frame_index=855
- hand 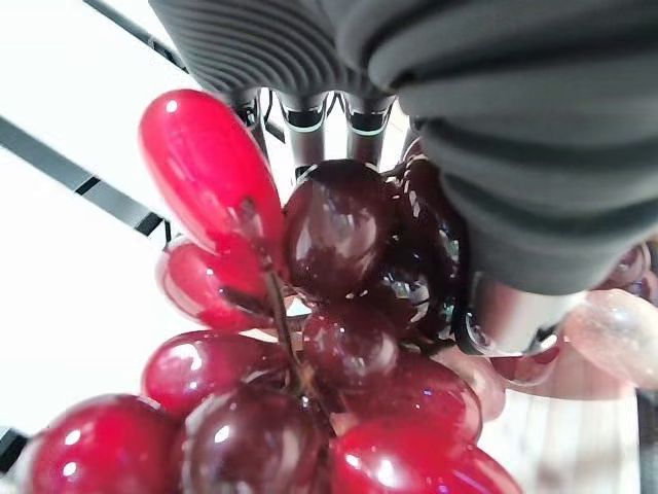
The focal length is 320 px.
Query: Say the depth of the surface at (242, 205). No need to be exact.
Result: 3 in
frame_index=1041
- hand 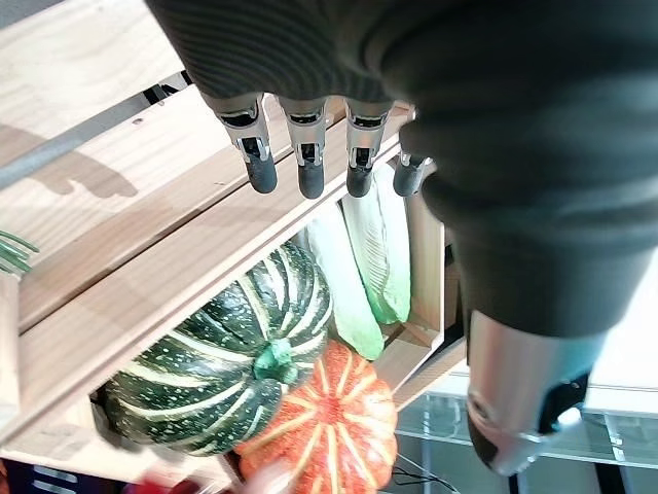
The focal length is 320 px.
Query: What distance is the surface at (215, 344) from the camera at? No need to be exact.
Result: 9 in
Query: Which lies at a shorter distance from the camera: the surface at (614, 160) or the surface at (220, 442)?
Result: The surface at (614, 160)
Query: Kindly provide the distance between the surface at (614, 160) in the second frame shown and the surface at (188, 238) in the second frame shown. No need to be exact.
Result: 8 in
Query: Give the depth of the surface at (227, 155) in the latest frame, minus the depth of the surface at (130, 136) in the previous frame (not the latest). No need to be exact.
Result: 5 in
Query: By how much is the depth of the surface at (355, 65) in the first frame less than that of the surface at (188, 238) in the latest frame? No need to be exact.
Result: 5 in
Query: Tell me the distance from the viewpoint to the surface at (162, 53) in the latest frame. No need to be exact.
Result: 9 in
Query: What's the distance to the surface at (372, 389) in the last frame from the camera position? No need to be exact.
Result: 16 in
